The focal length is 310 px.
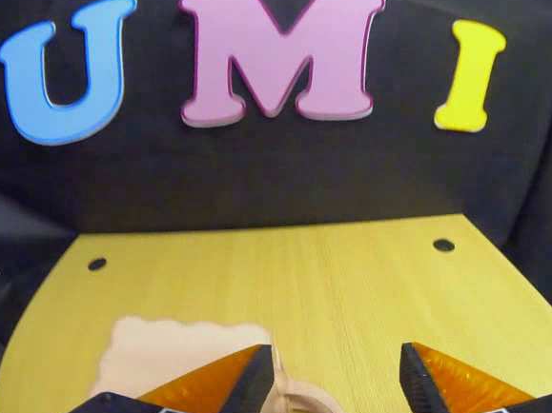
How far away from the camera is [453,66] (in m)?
0.461

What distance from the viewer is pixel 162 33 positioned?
432mm

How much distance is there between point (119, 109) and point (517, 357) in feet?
2.888

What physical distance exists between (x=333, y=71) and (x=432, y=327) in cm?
54.9

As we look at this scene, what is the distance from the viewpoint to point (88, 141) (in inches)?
21.84

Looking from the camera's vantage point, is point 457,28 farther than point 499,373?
Yes

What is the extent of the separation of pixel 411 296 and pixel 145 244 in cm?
65.7

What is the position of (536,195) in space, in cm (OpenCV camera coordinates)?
(74.8, -4.2, 64.9)

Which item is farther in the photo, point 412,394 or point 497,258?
point 497,258

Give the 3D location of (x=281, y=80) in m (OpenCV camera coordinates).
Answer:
(0.001, -0.252, 0.498)

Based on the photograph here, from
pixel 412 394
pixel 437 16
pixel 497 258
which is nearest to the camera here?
pixel 412 394

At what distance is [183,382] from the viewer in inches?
4.01

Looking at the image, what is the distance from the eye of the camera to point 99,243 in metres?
0.763

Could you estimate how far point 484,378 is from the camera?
0.079 meters

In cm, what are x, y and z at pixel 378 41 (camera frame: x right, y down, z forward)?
(16.2, -33.5, 44.3)

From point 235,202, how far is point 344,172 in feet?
0.825

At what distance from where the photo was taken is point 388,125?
0.546 meters

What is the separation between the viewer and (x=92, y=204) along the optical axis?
68.1 centimetres

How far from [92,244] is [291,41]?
2.507ft

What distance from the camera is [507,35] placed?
402 mm

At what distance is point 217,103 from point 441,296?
0.597 m

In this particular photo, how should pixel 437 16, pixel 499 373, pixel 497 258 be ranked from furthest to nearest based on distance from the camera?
pixel 497 258 → pixel 437 16 → pixel 499 373

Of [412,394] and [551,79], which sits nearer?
[412,394]
